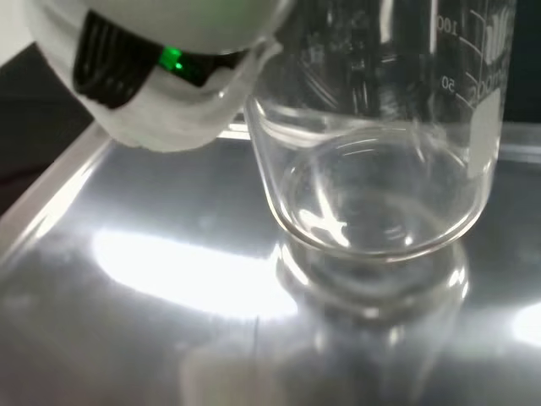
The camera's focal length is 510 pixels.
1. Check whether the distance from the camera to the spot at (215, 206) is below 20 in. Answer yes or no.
yes
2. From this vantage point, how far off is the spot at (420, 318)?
approximately 21.1 cm
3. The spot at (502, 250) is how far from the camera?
approximately 23.6 cm
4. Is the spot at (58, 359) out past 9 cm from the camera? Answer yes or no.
yes
